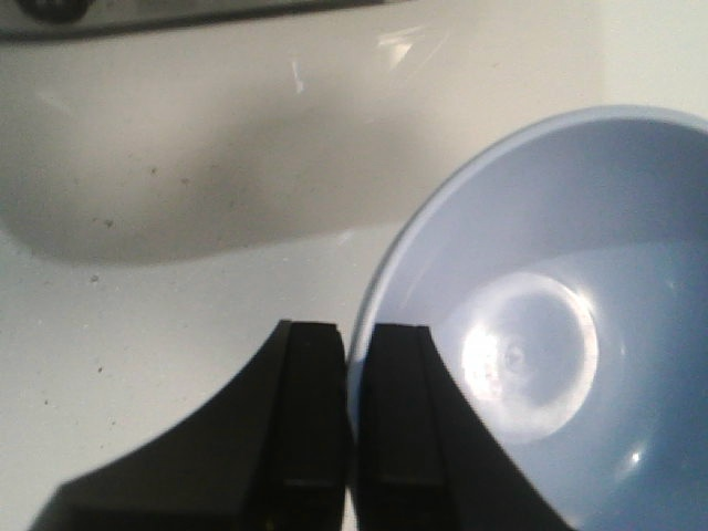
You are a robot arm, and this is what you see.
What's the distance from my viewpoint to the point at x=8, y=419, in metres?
0.225 metres.
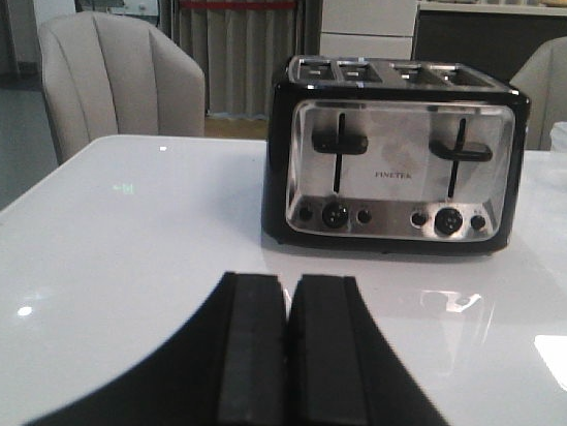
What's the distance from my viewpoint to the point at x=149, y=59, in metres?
1.621 metres.
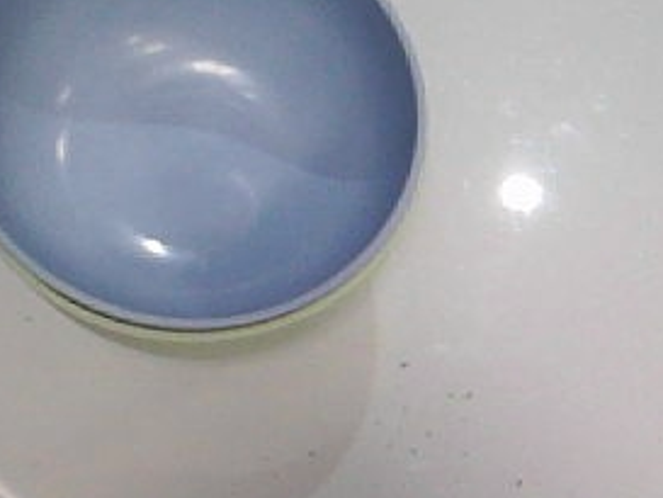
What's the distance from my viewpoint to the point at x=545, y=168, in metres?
0.427 metres.
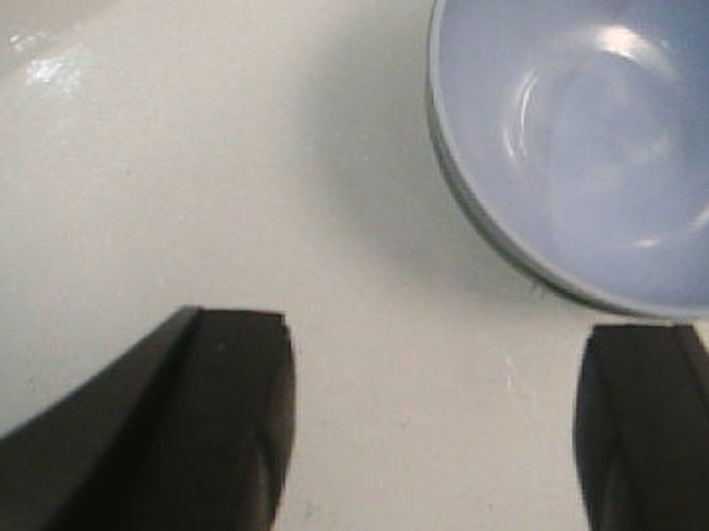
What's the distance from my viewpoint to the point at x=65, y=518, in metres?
0.078 metres.
